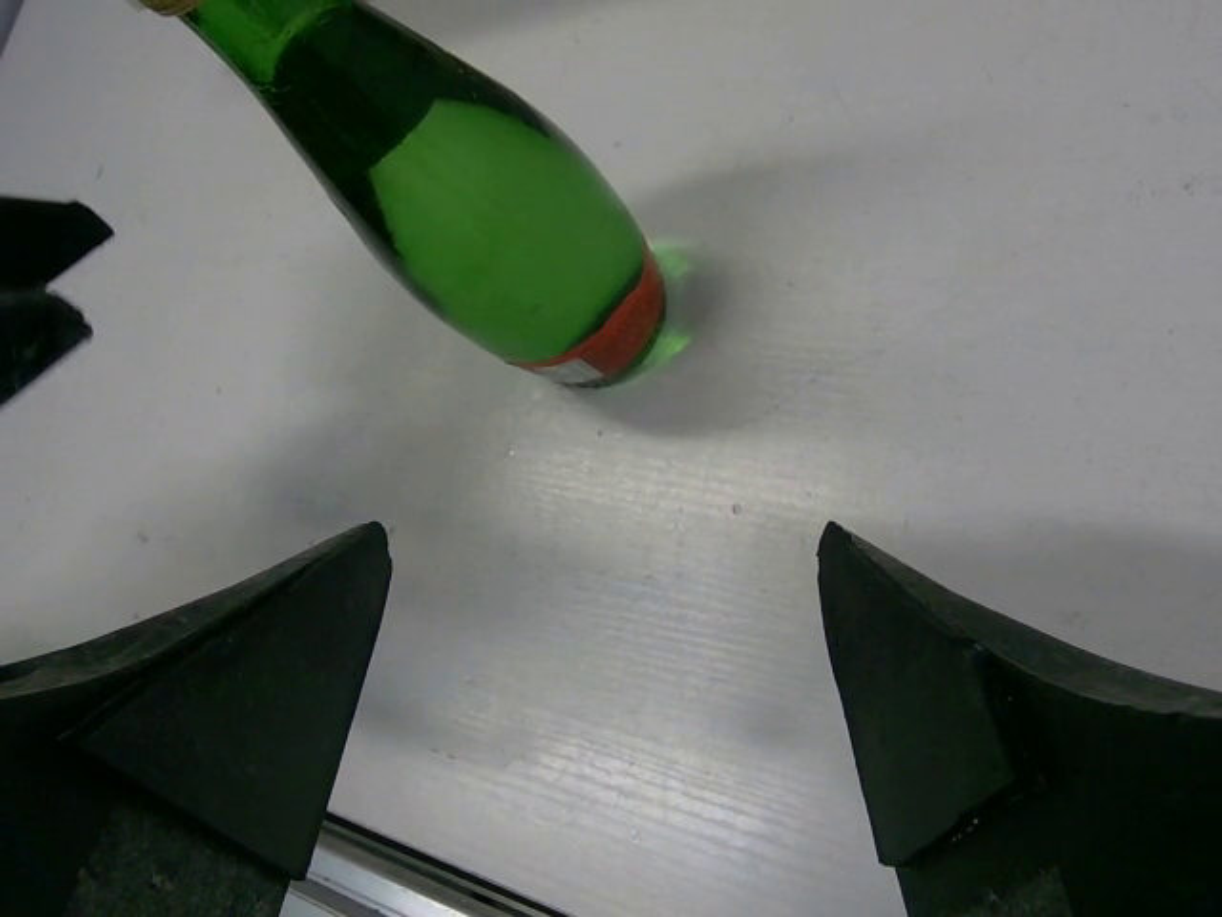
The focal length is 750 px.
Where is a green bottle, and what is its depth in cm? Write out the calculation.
Position in the image: (472, 199)
Endpoints: (351, 220), (492, 80)
Size in the image = sqrt((492 - 351)^2 + (220 - 80)^2) = 199 px
Physical size ≈ 4.9 cm
Distance from the camera = focal length * physical size / size in the image = 750 * 4.9 / 199 = 18.5 cm
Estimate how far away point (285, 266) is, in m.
0.384
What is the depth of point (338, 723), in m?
0.125
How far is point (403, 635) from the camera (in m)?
0.290
